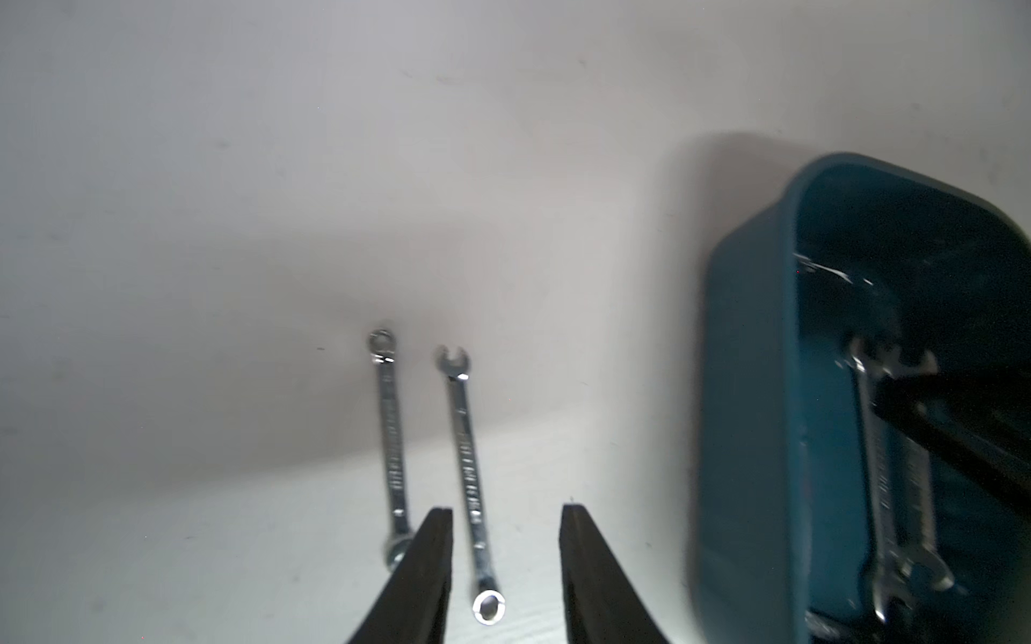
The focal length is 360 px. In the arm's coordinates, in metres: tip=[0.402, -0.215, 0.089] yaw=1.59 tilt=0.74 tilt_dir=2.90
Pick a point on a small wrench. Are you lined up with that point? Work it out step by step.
Small wrench: pixel (468, 474)
Spot straight below the gripper: (474, 473)
Gap right in the image ≈ -0.003 m
Gap up in the image ≈ 0.000 m
Image right, in the arm's axes = (cos(yaw), sin(yaw)) = (cos(1.59), sin(1.59)) = (-0.019, 1.000)
Image up, in the arm's axes = (-sin(yaw), cos(yaw)) = (-1.000, -0.019)
Move = gap right · image right + gap up · image up = -0.003 · (-0.019, 1.000) + 0.000 · (-1.000, -0.019) = (0.000, -0.003) m
Target = tip + move = (0.402, -0.215) + (0.000, -0.003) = (0.402, -0.218) m
Distance to move = √(0.000² + (-0.003)²) = 0.003 m
Lined up (within 0.02 m)? 0.003 < 0.02, so yes
